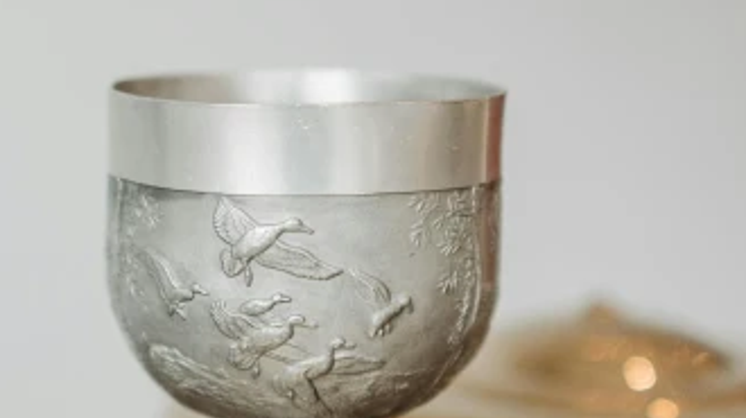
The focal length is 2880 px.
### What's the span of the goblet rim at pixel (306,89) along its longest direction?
approximately 88 mm

